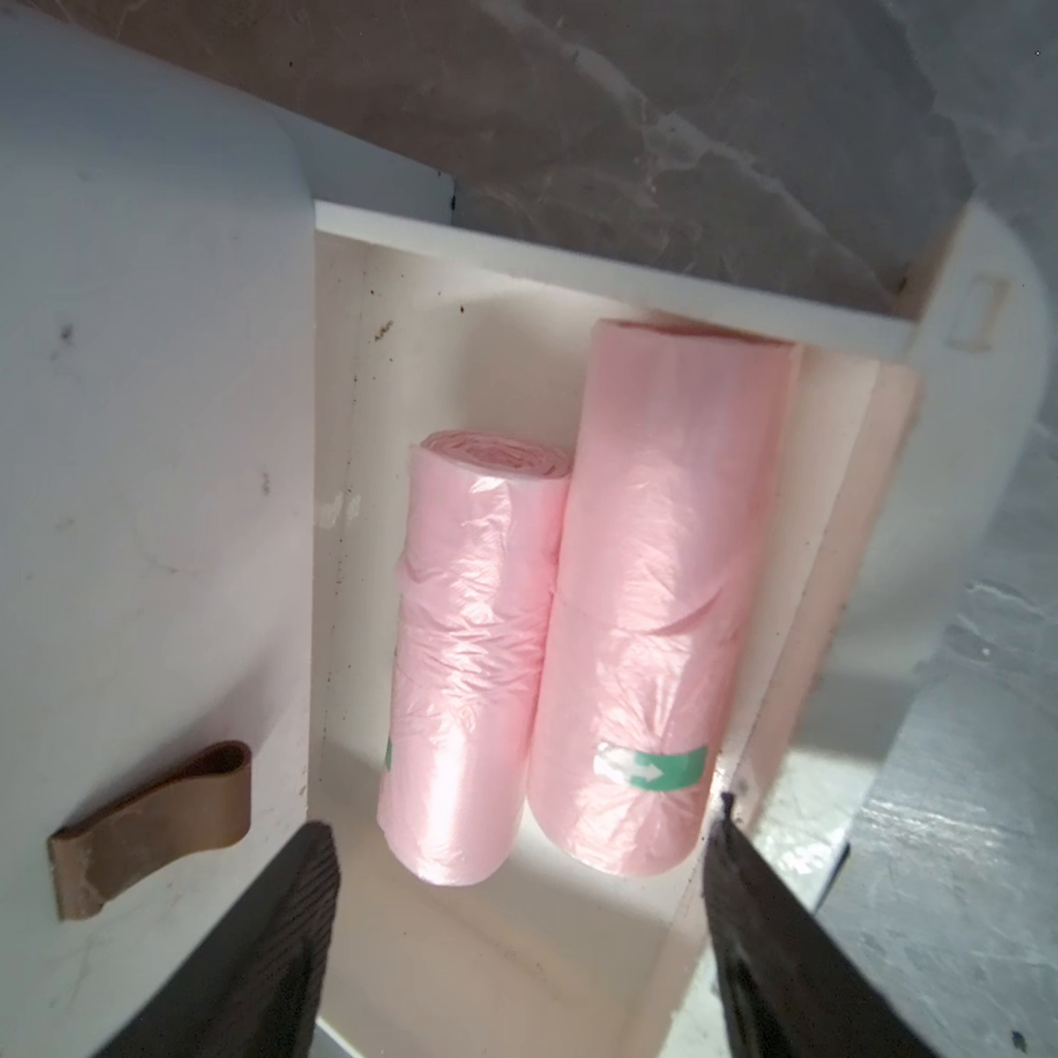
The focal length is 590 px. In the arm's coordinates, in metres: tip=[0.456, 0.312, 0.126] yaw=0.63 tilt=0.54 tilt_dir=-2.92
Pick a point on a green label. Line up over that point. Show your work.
Green label: pixel (649, 769)
Spot straight below the gripper: (629, 691)
Offset right in the picture ~ 0.005 m
Offset up in the picture ~ -0.020 m
Picture right, in the arm's axes = (cos(yaw), sin(yaw)) = (cos(0.63), sin(0.63)) = (0.808, 0.589)
Picture up, in the arm's axes = (-sin(yaw), cos(yaw)) = (-0.589, 0.808)
Move = offset right * picture right + offset up * picture up = 0.005 * (0.808, 0.589) + (-0.020) * (-0.589, 0.808) = (0.016, -0.013) m
Goal = tip + move = (0.456, 0.312) + (0.016, -0.013) = (0.472, 0.299) m
Length of the move = sqrt(0.016**2 + (-0.013)**2) = 0.021 m
Lined up to begin with (within 0.02 m)? 0.021 >= 0.02, so no
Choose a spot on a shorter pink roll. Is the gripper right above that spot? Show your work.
Shorter pink roll: pixel (473, 641)
Spot straight below the gripper: (629, 691)
Offset right in the picture ~ -0.045 m
Offset up in the picture ~ 0.002 m
Picture right, in the arm's axes = (cos(yaw), sin(yaw)) = (cos(0.63), sin(0.63)) = (0.808, 0.589)
Picture up, in the arm's axes = (-sin(yaw), cos(yaw)) = (-0.589, 0.808)
Move = offset right * picture right + offset up * picture up = -0.045 * (0.808, 0.589) + 0.002 * (-0.589, 0.808) = (-0.038, -0.025) m
Goal = tip + move = (0.456, 0.312) + (-0.038, -0.025) = (0.418, 0.287) m
Length of the move = sqrt((-0.038)**2 + (-0.025)**2) = 0.045 m
Lined up (within 0.02 m)? 0.045 >= 0.02, so no
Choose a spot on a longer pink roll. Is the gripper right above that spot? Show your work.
Longer pink roll: pixel (658, 566)
Spot straight below the gripper: (629, 691)
Offset right in the picture ~ 0.005 m
Offset up in the picture ~ 0.030 m
Picture right, in the arm's axes = (cos(yaw), sin(yaw)) = (cos(0.63), sin(0.63)) = (0.808, 0.589)
Picture up, in the arm's axes = (-sin(yaw), cos(yaw)) = (-0.589, 0.808)
Move = offset right * picture right + offset up * picture up = 0.005 * (0.808, 0.589) + 0.030 * (-0.589, 0.808) = (-0.014, 0.027) m
Goal = tip + move = (0.456, 0.312) + (-0.014, 0.027) = (0.442, 0.339) m
Length of the move = sqrt((-0.014)**2 + 0.027**2) = 0.030 m
Lined up (within 0.02 m)? 0.030 >= 0.02, so no
